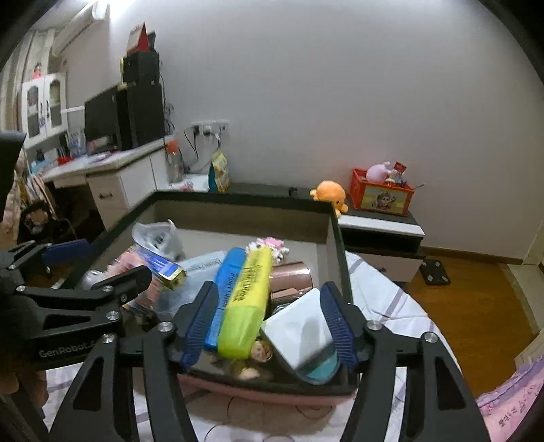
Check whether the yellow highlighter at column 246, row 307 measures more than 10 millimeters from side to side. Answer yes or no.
Yes.

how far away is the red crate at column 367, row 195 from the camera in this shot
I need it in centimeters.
95.5 centimeters.

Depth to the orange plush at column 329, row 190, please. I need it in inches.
35.9 inches.

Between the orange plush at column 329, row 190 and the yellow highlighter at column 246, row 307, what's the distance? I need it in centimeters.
87.8 centimeters.

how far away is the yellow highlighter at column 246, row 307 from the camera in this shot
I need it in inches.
4.6 inches.

